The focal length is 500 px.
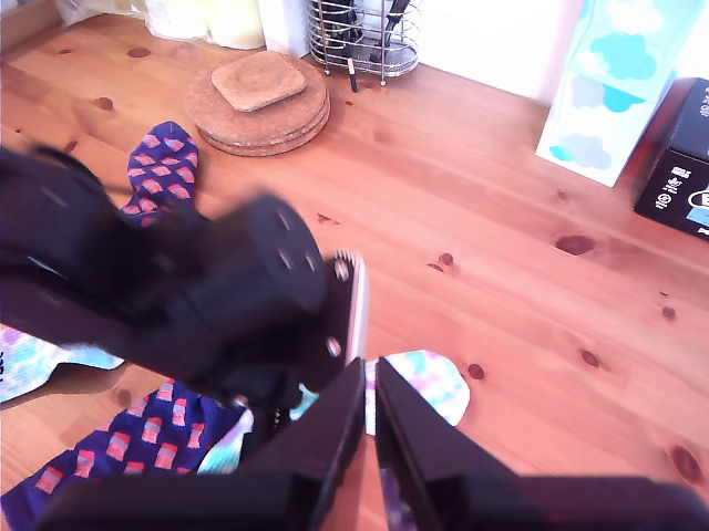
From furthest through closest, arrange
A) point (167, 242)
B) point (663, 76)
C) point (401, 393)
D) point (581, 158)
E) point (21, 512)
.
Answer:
point (581, 158) > point (663, 76) > point (21, 512) > point (167, 242) > point (401, 393)

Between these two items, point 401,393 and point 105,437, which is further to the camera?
point 105,437

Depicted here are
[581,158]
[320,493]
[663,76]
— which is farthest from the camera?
[581,158]

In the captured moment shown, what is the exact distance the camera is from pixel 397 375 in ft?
0.384

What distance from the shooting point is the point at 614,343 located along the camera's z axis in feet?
1.541

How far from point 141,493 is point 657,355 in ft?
1.661

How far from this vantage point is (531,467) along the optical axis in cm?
40.4

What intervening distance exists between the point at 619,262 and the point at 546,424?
20.5cm

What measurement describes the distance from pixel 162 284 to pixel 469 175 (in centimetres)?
46.9

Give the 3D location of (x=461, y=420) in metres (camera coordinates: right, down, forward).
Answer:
(0.085, 0.130, 0.428)

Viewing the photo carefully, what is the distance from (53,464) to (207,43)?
0.642 meters

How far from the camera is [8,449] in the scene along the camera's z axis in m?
0.417

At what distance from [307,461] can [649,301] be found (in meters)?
0.509

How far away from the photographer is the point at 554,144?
60.0 centimetres

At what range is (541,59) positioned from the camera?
2.135 ft

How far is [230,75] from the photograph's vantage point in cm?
65.4

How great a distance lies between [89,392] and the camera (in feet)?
1.467

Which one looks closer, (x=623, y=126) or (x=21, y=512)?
(x=21, y=512)

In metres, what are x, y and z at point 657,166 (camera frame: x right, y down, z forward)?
(0.304, -0.105, 0.519)

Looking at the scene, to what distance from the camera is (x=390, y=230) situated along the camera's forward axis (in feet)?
1.827

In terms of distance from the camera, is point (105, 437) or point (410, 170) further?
point (410, 170)

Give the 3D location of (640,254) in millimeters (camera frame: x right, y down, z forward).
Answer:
(294, -14, 532)

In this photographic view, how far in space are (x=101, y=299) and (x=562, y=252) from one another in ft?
1.510
